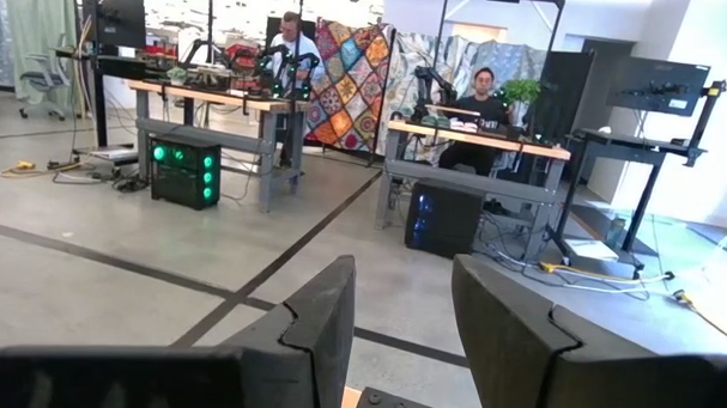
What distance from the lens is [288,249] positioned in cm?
256.4

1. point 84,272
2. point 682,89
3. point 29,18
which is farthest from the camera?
point 29,18

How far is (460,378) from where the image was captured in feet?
5.346

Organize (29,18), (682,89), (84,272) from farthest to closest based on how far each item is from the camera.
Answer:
(29,18) → (682,89) → (84,272)

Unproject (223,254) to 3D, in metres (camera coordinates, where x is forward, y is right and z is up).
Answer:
(2.381, -0.865, -0.311)

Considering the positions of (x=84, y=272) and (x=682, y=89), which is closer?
(x=84, y=272)

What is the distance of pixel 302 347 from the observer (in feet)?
0.200

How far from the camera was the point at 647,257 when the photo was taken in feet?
10.941

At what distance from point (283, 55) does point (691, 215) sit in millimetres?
4654

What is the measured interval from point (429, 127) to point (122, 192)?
8.071ft

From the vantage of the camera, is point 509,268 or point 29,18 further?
point 29,18

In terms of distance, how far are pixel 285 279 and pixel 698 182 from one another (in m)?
4.538

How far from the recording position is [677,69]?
2.659 metres

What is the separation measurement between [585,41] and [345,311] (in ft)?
14.858

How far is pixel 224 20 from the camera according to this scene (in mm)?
4046

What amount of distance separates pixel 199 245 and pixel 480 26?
9.909 ft

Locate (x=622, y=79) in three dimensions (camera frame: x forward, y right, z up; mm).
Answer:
(2791, 1865, 898)

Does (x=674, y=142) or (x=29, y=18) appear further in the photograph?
(x=29, y=18)

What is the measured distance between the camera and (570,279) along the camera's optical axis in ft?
9.006

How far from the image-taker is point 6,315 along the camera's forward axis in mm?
1584

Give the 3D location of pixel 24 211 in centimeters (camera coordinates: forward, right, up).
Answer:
(251.6, -223.4, -4.7)

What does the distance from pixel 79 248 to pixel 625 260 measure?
3.760m

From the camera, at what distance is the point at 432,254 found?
2856mm
